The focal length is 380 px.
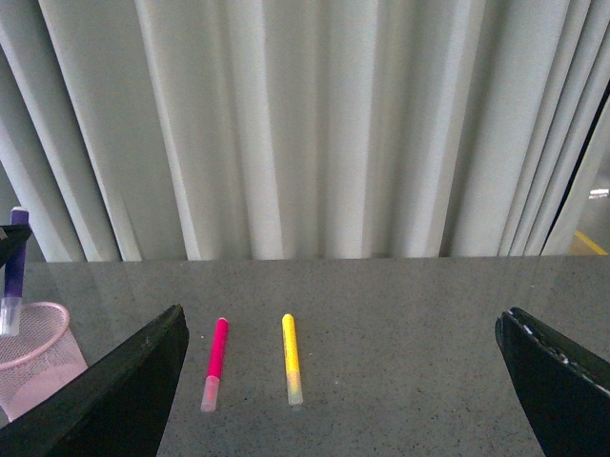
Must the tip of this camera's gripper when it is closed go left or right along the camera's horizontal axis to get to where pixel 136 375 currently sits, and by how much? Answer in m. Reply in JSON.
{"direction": "left", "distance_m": 0.042}

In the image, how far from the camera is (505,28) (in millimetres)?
495

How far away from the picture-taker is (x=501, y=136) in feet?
1.803

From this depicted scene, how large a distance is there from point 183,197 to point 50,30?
269 mm

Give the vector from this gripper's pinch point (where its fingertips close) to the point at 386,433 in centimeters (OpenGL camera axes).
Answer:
(7.4, -18.0, -28.0)

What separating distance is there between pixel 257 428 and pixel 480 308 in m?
0.354

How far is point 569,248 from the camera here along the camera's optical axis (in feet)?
2.230

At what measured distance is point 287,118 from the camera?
0.566 metres

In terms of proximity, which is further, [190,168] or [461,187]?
[461,187]

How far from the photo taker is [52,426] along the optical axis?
0.060m

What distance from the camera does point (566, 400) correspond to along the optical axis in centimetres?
7.6

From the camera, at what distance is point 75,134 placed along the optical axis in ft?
1.833

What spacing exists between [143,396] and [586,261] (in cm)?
76.6

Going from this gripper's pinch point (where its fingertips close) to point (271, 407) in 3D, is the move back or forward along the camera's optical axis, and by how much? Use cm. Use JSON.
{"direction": "forward", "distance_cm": 30.8}

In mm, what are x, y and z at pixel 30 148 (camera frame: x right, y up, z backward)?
(-403, 125, -551)

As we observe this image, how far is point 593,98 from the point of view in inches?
20.01

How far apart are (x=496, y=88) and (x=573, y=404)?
560 mm

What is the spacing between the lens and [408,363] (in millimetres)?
460

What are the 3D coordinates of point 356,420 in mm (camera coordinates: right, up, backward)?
(54, -195, -393)

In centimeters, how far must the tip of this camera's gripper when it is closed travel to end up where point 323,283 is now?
51.4

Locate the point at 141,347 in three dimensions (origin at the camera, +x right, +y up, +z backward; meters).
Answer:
(-0.035, -0.024, -0.080)

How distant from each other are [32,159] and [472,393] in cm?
67.2

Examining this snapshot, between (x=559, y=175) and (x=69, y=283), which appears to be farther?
(x=69, y=283)

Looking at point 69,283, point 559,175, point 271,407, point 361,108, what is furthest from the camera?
point 69,283

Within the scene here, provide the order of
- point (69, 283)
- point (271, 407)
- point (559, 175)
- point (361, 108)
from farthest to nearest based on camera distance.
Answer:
point (69, 283) > point (559, 175) > point (361, 108) > point (271, 407)

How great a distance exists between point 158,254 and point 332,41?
475 mm
